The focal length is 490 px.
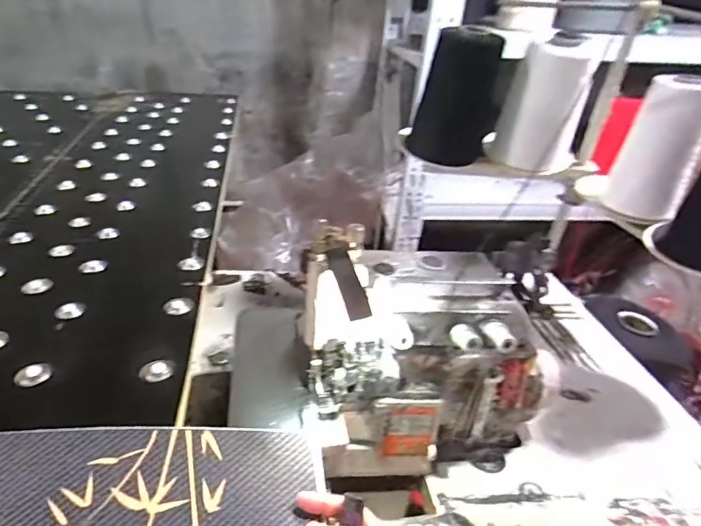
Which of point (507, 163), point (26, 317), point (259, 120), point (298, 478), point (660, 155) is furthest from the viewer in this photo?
point (259, 120)

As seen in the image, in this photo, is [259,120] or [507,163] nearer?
[507,163]

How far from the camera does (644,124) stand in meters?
0.654

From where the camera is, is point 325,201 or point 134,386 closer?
point 134,386

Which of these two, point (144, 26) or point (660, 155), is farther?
point (144, 26)

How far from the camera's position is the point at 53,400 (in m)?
0.448

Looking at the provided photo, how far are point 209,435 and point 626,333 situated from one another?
3.160ft

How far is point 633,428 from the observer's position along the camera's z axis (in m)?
0.660

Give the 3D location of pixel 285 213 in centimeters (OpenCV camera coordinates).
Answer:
(-24.6, -17.6, 180.5)

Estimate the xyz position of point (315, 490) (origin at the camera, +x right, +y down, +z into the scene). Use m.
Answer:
(-0.030, 0.195, 0.406)

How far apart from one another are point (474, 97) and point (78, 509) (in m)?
0.648

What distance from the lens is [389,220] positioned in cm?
162.8

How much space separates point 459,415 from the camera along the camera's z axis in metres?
0.548

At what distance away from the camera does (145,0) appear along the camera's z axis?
1.504 metres

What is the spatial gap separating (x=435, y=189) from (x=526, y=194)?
0.242 meters

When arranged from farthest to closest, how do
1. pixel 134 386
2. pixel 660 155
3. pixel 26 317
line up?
pixel 660 155 → pixel 26 317 → pixel 134 386

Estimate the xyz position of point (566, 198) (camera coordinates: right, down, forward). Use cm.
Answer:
(33.3, -9.6, 81.7)

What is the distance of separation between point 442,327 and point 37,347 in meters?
0.438

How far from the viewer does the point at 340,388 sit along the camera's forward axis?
1.617 feet

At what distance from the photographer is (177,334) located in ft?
1.766

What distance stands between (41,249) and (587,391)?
0.793 m

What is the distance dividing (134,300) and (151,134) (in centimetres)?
64.3

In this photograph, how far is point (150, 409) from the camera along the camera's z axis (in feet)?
1.457
